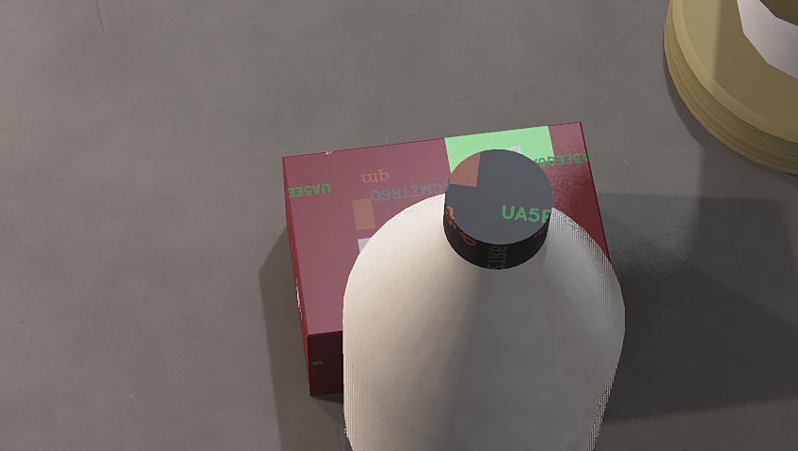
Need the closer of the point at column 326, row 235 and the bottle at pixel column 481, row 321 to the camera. bottle at pixel column 481, row 321
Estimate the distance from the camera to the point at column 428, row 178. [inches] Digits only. 34.3
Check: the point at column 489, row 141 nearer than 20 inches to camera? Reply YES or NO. NO
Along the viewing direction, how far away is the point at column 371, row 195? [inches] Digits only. 34.1
